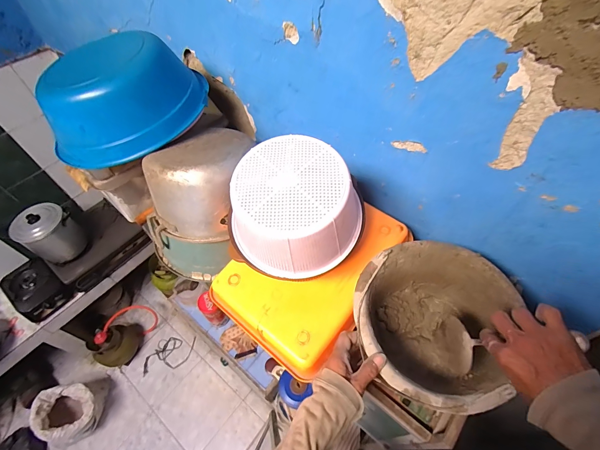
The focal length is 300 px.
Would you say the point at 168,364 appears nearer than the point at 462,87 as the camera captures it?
No

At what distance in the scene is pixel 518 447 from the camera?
156.6 centimetres

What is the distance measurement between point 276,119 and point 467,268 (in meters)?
0.517

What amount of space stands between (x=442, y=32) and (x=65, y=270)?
6.729 feet

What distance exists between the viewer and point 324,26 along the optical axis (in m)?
0.490

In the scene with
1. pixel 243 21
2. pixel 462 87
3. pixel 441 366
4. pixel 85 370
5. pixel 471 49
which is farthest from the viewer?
pixel 85 370

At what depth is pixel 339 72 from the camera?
0.533m

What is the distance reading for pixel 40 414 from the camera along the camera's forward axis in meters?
1.752

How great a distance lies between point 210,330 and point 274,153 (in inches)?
44.74

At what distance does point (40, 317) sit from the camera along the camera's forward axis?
5.434 feet

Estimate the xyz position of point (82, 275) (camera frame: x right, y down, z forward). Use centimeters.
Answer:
(-125.5, 29.0, 174.9)

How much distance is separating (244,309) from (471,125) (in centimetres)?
46.8

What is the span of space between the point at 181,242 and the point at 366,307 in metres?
0.400

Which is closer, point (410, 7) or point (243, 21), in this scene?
point (410, 7)

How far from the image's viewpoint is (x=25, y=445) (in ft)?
5.950

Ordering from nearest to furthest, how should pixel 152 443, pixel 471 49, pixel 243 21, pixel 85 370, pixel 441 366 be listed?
pixel 471 49
pixel 441 366
pixel 243 21
pixel 152 443
pixel 85 370

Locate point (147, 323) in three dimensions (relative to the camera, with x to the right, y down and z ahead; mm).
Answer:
(-1166, 756, 2310)

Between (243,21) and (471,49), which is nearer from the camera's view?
(471,49)

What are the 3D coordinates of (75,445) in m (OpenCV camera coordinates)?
(-1.400, 1.379, 1.888)

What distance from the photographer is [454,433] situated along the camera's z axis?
16.93 inches

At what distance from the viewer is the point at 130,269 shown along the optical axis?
6.381ft

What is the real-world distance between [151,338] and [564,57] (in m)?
2.522

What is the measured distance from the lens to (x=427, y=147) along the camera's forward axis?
0.518 metres
